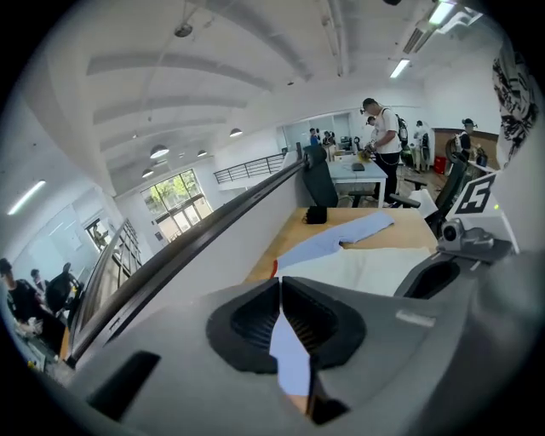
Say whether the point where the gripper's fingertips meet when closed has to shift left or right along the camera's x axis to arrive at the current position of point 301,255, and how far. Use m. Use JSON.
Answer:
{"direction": "right", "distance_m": 0.096}

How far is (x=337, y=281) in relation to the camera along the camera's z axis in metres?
0.383

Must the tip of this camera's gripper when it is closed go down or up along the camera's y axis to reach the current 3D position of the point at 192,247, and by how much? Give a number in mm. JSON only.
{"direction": "down", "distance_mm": 42}

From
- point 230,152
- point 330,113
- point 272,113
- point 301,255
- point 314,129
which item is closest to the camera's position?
point 301,255

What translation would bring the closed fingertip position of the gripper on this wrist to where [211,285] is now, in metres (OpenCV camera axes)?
(-0.220, 0.176, 0.252)

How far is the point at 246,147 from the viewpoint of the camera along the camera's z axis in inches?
228.83

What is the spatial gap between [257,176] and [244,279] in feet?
20.459

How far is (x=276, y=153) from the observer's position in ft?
18.391

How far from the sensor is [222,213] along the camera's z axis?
0.490 m

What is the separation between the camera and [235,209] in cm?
50.0

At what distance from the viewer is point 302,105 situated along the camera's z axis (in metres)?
3.997

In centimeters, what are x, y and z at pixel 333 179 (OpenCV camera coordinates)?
(65.3, -41.6, 139.0)

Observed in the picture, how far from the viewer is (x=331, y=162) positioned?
2116mm

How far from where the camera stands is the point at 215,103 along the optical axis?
3454 mm

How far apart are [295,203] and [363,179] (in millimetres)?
915

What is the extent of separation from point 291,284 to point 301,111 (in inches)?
230.79

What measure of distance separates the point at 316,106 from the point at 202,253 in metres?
5.720

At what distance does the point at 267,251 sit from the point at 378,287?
0.479 meters

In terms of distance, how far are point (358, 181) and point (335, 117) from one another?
5.246m

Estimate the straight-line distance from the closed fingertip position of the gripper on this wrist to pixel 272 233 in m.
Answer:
0.572

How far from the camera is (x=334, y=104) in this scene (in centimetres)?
356.3

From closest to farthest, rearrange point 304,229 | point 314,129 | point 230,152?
1. point 304,229
2. point 314,129
3. point 230,152

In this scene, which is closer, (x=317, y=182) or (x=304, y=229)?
(x=304, y=229)

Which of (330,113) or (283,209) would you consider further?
(330,113)

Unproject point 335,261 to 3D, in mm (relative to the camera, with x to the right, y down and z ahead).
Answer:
(225, 178, 451)

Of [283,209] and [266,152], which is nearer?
[283,209]

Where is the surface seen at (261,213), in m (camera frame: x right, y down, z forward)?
(-0.072, -0.009, 0.583)
